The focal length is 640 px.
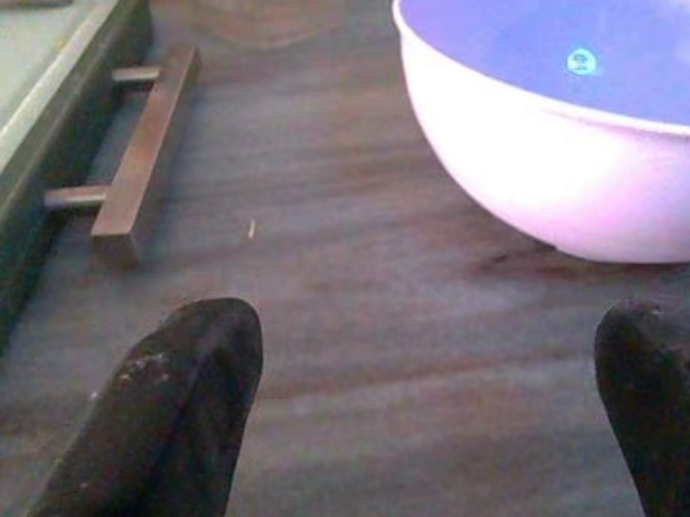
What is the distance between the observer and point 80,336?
6.33 inches

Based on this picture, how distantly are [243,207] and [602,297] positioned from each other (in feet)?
0.360

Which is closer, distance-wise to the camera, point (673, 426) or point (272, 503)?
point (673, 426)

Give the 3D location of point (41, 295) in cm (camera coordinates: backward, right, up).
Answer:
(-17.2, -8.0, -1.0)

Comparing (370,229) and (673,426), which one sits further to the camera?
(370,229)

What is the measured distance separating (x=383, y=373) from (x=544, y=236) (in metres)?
0.054

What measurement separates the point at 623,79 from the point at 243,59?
0.537 ft

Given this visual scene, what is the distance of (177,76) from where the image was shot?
0.254m

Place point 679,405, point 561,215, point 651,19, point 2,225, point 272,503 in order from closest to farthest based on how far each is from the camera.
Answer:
point 679,405 < point 272,503 < point 561,215 < point 2,225 < point 651,19

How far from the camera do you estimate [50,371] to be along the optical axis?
5.99 inches

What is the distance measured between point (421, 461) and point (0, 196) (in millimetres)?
134

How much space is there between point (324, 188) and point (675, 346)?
0.146 metres

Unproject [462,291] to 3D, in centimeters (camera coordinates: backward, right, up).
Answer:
(-16.8, 3.2, -0.9)

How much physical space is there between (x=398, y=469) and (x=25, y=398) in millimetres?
86

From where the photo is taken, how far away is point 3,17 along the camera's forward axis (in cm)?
28.8

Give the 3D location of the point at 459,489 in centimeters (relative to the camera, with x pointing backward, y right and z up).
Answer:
(-12.2, 2.3, -4.6)

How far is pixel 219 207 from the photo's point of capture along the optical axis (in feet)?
0.662

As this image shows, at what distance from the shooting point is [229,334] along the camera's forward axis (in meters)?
0.087

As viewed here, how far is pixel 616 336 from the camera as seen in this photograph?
0.090 metres

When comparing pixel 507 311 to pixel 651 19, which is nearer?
pixel 507 311

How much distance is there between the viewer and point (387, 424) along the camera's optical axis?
13.5 cm

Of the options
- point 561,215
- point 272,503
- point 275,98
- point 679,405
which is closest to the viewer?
point 679,405

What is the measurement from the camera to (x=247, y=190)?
0.209m
